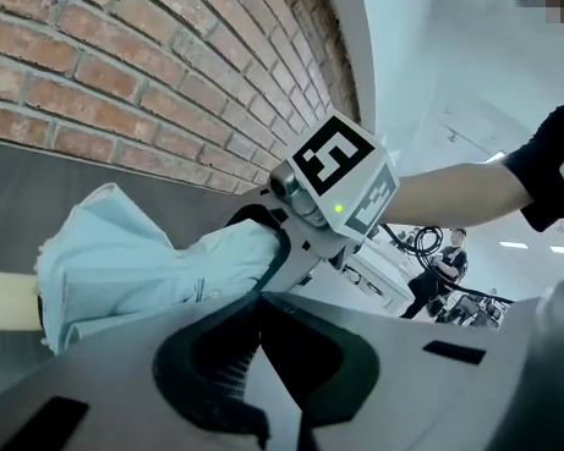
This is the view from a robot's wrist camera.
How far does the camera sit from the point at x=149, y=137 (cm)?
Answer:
About 28.4 cm.
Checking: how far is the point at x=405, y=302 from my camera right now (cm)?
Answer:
About 87.0 cm.
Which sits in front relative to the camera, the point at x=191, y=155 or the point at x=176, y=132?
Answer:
The point at x=176, y=132.
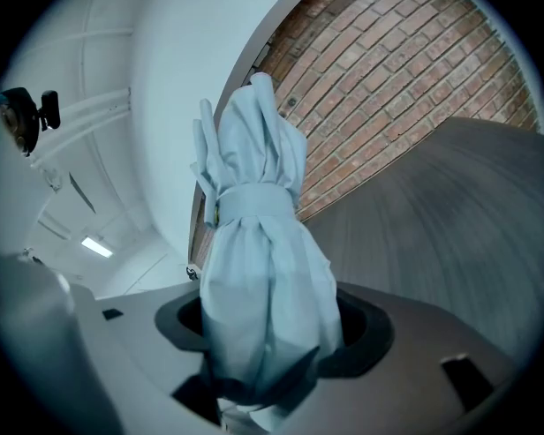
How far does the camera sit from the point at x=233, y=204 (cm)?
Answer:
About 9.5 cm.
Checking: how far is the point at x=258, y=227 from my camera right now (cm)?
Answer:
About 9.1 cm.
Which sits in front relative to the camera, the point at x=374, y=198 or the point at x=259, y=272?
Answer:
The point at x=259, y=272.
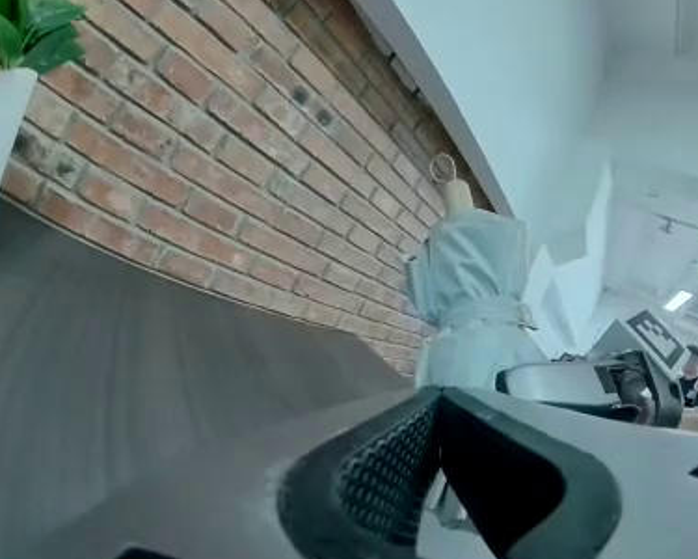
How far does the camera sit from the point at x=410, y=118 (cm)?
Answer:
About 70.5 cm.
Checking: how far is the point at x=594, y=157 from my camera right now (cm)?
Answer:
About 100.0 cm.
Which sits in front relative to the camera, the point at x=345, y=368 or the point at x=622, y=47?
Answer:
The point at x=345, y=368.
